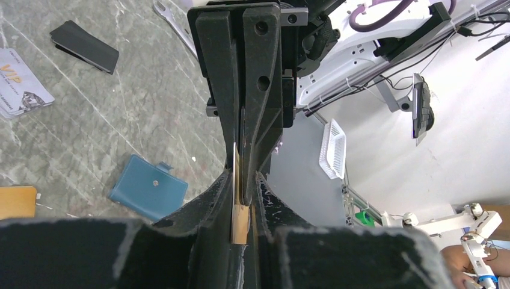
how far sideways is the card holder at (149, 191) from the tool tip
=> 0.153 metres to the left
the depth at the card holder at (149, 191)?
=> 0.391 metres
